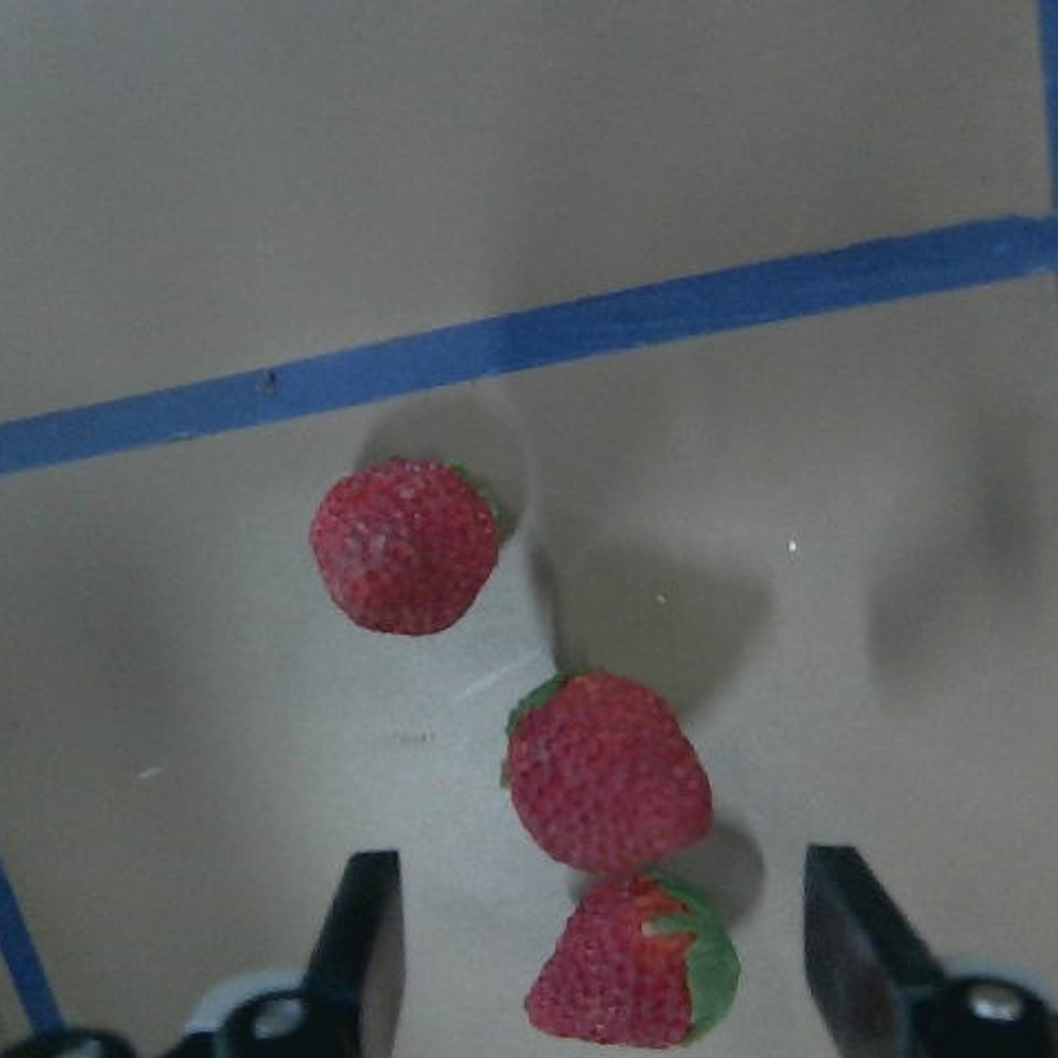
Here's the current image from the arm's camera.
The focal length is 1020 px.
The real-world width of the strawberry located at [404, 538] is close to 30 millimeters.
